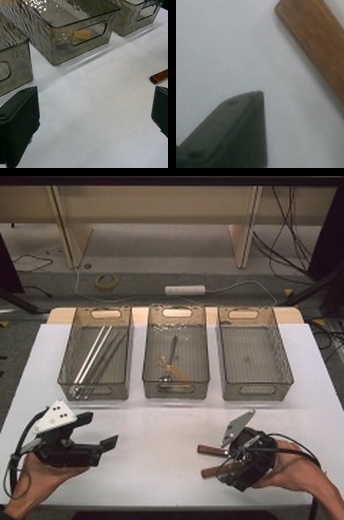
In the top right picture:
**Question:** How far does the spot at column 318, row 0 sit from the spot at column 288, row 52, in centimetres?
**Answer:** Around 2.2 centimetres.

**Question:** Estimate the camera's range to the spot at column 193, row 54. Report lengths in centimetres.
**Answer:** Around 14.4 centimetres.

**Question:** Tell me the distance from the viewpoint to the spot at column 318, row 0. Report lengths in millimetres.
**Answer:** Around 122 millimetres.

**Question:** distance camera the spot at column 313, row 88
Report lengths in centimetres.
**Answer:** Around 13.1 centimetres.

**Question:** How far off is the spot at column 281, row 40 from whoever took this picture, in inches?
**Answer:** Around 5.3 inches.

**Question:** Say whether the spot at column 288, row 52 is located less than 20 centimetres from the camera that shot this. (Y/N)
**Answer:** Y.

